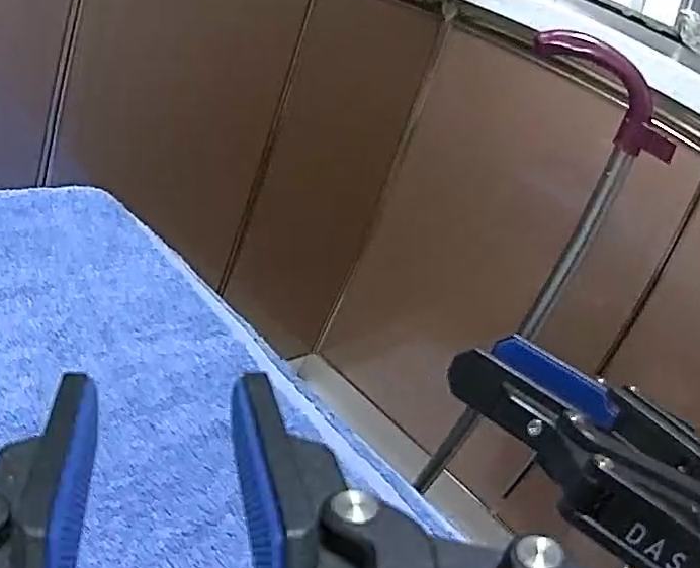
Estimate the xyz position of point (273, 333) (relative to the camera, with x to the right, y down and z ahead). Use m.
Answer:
(-0.123, 0.080, 1.007)

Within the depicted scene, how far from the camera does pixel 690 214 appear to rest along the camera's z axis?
71.1 centimetres

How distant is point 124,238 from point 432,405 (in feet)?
2.144

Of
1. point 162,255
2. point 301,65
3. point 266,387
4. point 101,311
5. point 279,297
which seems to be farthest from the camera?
point 279,297

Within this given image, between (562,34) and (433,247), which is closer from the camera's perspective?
(562,34)

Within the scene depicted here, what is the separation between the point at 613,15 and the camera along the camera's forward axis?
120.9 cm

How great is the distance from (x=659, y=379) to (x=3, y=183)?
0.820 metres

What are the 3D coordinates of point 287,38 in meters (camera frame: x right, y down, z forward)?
(-0.061, -0.277, 0.666)

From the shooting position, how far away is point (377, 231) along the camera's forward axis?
1030 millimetres

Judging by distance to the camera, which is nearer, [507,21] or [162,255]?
[162,255]

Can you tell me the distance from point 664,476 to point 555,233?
28.32 inches

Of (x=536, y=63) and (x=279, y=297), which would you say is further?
(x=279, y=297)

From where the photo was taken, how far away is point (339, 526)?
0.083m

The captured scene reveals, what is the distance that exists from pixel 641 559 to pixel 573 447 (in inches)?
1.65

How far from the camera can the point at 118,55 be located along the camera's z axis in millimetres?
514

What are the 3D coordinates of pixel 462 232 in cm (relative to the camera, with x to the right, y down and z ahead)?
(17.5, -7.4, 94.2)

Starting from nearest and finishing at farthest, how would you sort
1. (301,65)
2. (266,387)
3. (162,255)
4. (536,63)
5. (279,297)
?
(266,387) < (162,255) < (301,65) < (536,63) < (279,297)

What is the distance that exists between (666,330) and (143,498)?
27.51 inches

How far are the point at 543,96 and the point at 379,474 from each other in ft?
2.045

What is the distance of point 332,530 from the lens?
0.083 meters

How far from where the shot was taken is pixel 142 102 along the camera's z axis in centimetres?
56.7

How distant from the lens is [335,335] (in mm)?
1118

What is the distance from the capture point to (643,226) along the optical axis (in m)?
0.753
